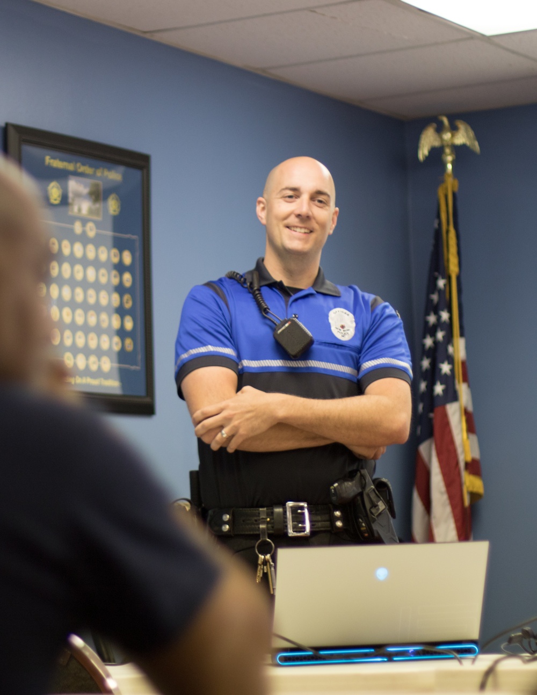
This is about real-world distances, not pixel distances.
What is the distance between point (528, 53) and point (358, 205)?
127cm

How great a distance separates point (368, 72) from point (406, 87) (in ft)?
1.33

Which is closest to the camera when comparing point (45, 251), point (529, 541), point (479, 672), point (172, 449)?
point (45, 251)

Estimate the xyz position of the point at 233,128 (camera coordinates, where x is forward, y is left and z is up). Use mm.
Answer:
(6774, 144, 912)

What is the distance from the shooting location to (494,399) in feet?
25.2

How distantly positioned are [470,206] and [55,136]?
2903 millimetres

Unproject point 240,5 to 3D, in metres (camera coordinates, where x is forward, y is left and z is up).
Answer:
(5.86, 0.10, 1.23)

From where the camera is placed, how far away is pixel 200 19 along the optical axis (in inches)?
237

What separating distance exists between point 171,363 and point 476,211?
7.63ft

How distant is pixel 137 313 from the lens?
5996mm

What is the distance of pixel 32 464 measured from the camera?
93cm

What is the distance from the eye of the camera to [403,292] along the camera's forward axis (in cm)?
810

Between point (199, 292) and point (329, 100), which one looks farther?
point (329, 100)

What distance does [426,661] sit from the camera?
269 centimetres

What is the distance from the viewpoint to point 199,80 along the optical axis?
6.57 meters

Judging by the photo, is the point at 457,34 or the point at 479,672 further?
the point at 457,34

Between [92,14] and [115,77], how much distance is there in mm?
262

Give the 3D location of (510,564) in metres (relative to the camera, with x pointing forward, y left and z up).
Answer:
(7.49, -1.11, -1.00)

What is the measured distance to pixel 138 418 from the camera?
5.93 m

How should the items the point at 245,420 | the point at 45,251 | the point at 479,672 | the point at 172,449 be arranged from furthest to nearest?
1. the point at 172,449
2. the point at 245,420
3. the point at 479,672
4. the point at 45,251

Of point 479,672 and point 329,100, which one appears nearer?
point 479,672

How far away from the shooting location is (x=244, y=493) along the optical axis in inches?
150

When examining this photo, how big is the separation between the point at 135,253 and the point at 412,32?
4.66 ft
